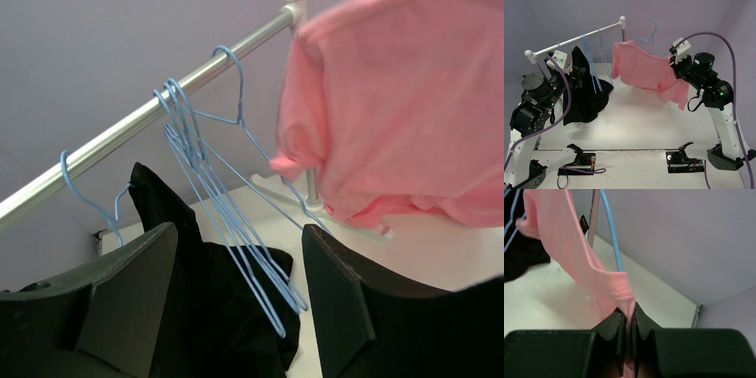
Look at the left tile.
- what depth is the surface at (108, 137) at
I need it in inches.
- Looks like 11.3 in.
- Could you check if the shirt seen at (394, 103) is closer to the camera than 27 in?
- yes
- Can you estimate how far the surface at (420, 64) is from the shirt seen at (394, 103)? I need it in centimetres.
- Around 4.7 cm.
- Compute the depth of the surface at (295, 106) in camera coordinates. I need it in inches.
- Roughly 13.5 in.
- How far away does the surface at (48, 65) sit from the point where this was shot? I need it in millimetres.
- 531 mm, roughly.
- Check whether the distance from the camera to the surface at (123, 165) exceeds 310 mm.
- yes
